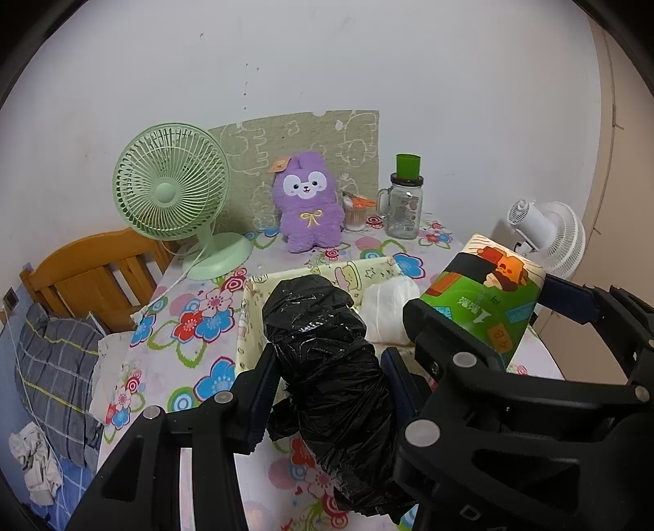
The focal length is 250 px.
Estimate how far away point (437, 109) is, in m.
0.476
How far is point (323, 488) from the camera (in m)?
0.197
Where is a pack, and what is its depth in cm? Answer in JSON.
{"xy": [487, 298], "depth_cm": 9.9}
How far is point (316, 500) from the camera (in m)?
0.187
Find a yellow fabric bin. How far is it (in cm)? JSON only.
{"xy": [245, 327], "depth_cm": 25.3}
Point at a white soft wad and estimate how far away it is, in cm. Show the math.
Location: (388, 311)
Endpoints: (380, 344), (394, 277)
Size in the image = √((394 − 380)² + (344 − 277)²) = 68 px
Physical size ≈ 7.3 cm
Depth = focal length × physical size / size in the image = 250 × 7.3 / 68 = 26.8 cm
